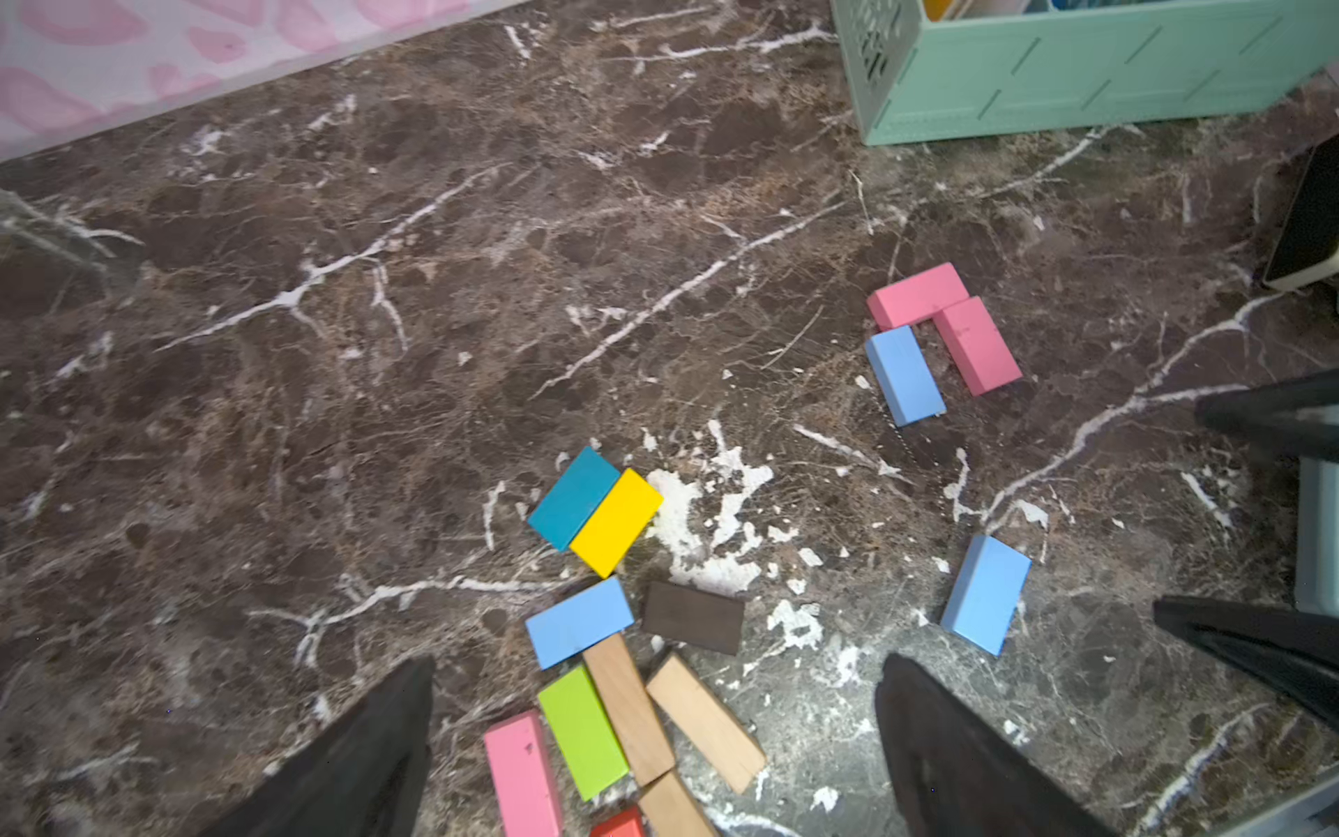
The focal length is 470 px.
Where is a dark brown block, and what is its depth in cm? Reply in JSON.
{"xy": [694, 617], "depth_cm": 28.4}
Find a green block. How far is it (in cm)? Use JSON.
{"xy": [581, 731], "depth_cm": 27.1}
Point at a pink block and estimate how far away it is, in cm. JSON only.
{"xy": [522, 775], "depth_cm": 26.6}
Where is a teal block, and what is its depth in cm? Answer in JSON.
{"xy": [573, 498], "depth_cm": 30.2}
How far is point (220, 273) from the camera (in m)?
0.36
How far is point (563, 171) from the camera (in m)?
0.38
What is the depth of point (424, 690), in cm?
9.0
